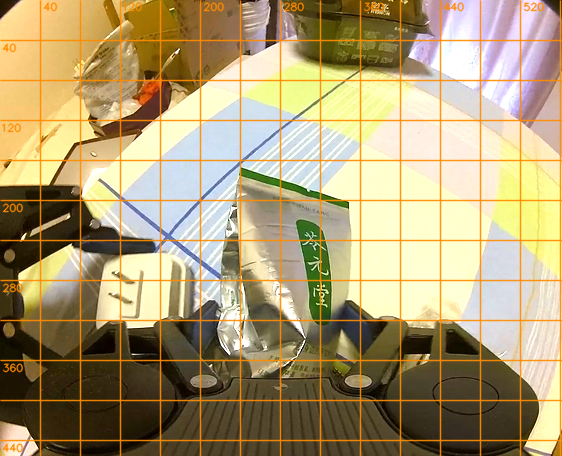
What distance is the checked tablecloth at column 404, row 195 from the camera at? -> approximately 0.203 m
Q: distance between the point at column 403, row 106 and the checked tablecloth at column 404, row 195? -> approximately 0.141 m
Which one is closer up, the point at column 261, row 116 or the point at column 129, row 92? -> the point at column 261, row 116
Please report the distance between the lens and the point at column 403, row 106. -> approximately 0.267 m
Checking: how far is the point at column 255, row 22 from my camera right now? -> approximately 0.946 m
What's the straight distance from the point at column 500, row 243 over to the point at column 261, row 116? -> approximately 0.263 m
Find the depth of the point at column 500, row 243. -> approximately 0.178 m
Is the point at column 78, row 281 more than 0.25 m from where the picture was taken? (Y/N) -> N
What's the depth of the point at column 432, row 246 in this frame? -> approximately 0.180 m
